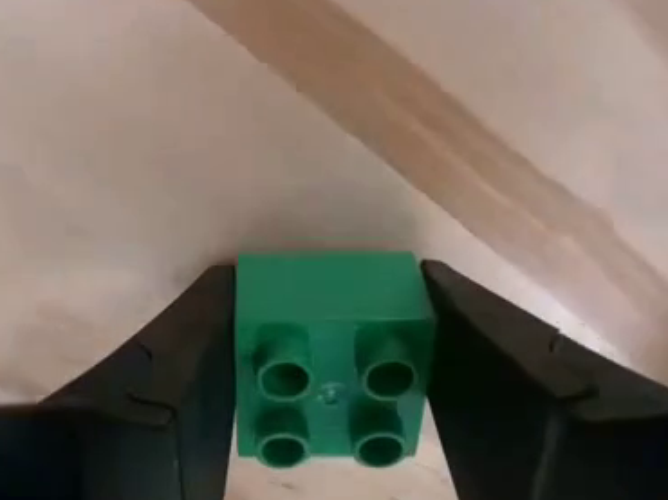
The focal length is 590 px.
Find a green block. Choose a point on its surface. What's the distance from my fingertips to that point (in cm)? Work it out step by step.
Where the fingertips would meet: at (336, 286), depth ≈ 10.9 cm
Green block: at (333, 309), depth ≈ 9.2 cm
Forward = object depth - fingertip depth = 9.2 - 10.9 = -1.7 cm
Right of the fingertips ≈ -0.2 cm
Down from the fingertips ≈ 0.1 cm
Total distance = √(forward² + right² + down²) = √((-1.7)² + (-0.2)² + 0.1²) = 1.7 cm
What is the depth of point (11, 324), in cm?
12.0
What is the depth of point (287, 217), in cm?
11.1
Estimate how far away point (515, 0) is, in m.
0.10
